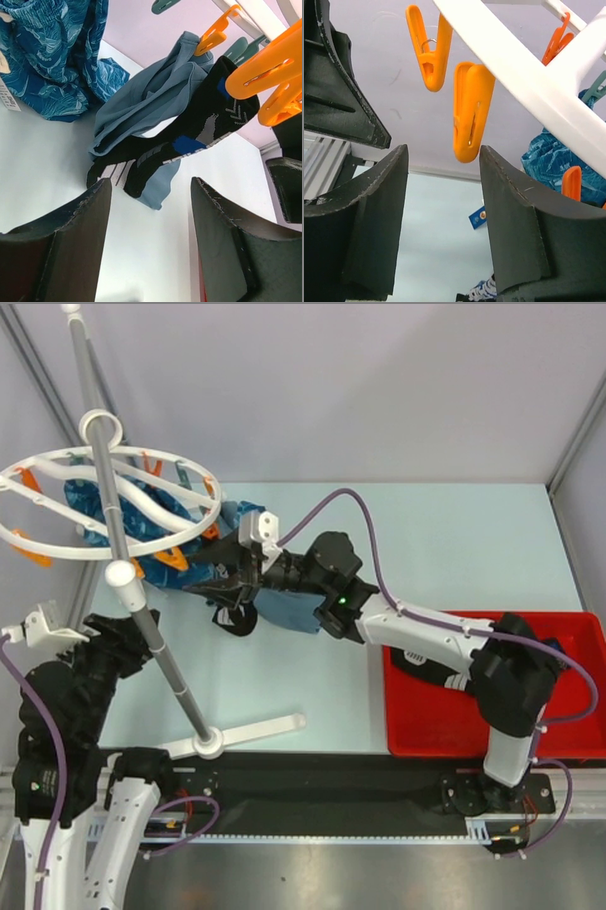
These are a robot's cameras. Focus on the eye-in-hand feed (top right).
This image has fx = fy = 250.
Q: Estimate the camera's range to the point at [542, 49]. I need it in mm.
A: 453 millimeters
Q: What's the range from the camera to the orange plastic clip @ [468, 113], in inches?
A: 5.4 inches
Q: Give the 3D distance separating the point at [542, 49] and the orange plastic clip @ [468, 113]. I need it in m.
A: 0.396 meters
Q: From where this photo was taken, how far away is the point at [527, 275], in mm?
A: 75 millimeters
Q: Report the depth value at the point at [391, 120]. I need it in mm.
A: 543 millimeters
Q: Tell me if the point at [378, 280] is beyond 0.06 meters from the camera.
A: Yes
